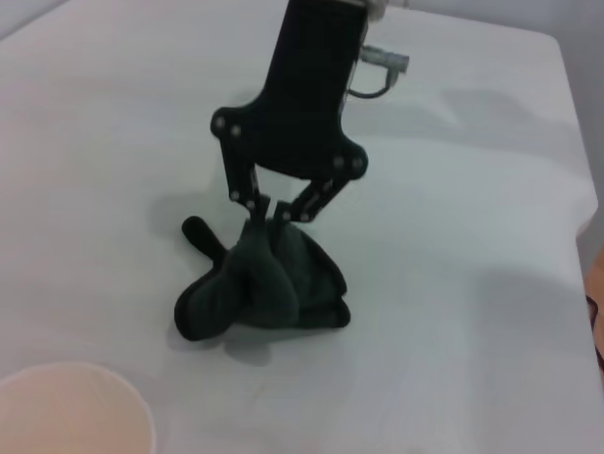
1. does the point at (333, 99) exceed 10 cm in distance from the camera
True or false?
true
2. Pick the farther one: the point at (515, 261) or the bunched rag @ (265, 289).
the point at (515, 261)
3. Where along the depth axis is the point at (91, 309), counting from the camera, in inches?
approximately 14.1 in
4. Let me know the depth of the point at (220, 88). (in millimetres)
approximately 592 mm
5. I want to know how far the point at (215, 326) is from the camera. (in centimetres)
approximately 32.7 cm
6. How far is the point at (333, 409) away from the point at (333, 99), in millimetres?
approximately 164 mm
